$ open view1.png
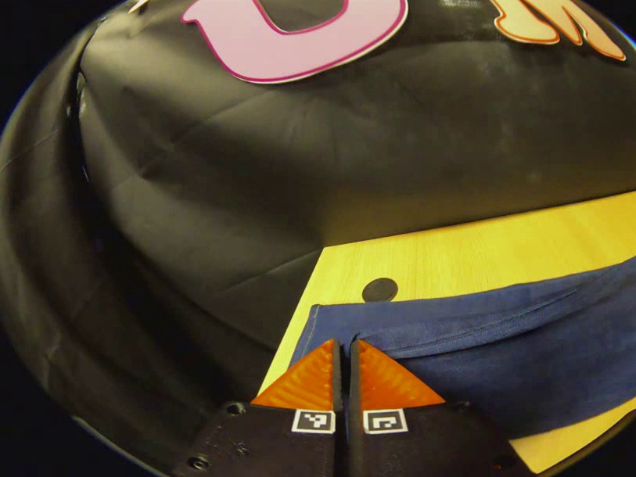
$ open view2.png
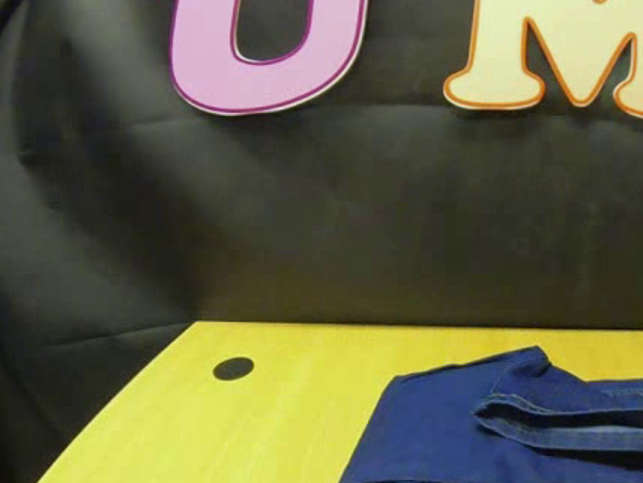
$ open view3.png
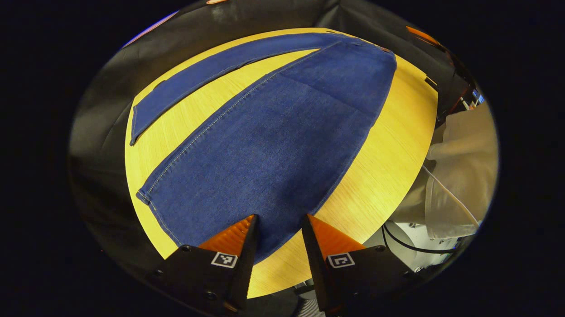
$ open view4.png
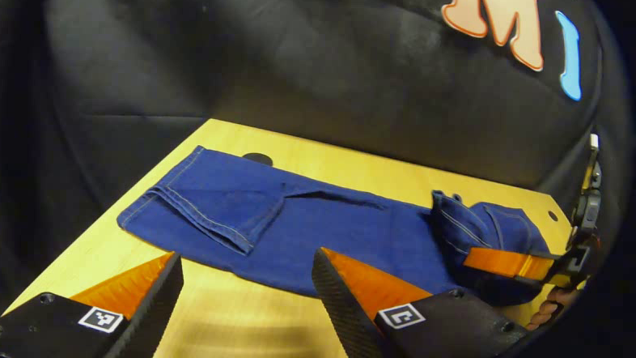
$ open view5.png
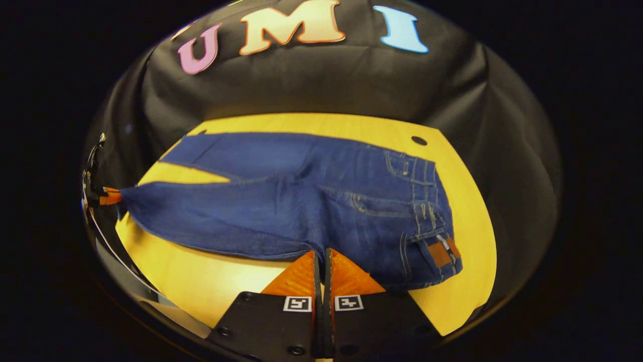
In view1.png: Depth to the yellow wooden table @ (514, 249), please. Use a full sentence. The estimated depth of the yellow wooden table @ (514, 249) from the camera is 291 mm.
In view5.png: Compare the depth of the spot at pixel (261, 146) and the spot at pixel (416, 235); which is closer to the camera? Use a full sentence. In the depth comparison of the spot at pixel (261, 146) and the spot at pixel (416, 235), the closer one is the spot at pixel (416, 235).
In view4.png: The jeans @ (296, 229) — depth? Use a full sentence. The estimated depth of the jeans @ (296, 229) from the camera is 309 mm.
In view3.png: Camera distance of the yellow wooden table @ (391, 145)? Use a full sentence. The distance from the camera to the yellow wooden table @ (391, 145) comes out to 165 mm.
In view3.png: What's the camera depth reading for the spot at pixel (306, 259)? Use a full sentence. The spot at pixel (306, 259) appears at a camera distance of 123 mm.
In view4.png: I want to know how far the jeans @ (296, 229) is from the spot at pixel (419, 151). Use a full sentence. In the real scene, the jeans @ (296, 229) and the spot at pixel (419, 151) are separated by 376 mm, point to point.
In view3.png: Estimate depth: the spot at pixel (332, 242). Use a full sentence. In camera coordinates, the spot at pixel (332, 242) has a depth of 85 mm.
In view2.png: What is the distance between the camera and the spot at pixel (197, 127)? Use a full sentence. Seen from the camera, the spot at pixel (197, 127) lies at a depth of 633 mm.
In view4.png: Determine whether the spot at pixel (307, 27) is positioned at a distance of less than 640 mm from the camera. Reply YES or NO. YES
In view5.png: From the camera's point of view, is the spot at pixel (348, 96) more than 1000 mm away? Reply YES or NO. NO
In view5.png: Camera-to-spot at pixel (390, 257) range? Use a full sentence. Relative to the camera, the spot at pixel (390, 257) sits at a depth of 199 mm.
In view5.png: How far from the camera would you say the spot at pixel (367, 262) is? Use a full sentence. From the lens, the spot at pixel (367, 262) is about 194 mm away.
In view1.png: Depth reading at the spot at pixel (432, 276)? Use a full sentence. In camera coordinates, the spot at pixel (432, 276) has a depth of 337 mm.
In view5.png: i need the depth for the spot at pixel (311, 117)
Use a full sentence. Looking through the camera, the spot at pixel (311, 117) is about 563 mm away.
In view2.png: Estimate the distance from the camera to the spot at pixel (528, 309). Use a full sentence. The range from the camera to the spot at pixel (528, 309) is 587 mm.
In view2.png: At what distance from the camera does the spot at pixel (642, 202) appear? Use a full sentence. The spot at pixel (642, 202) has a depth from the camera of 495 mm.
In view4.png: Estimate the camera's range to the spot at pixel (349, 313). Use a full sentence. The spot at pixel (349, 313) lies at roughly 96 mm from the camera.
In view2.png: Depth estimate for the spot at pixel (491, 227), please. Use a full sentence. The estimated depth of the spot at pixel (491, 227) from the camera is 563 mm.
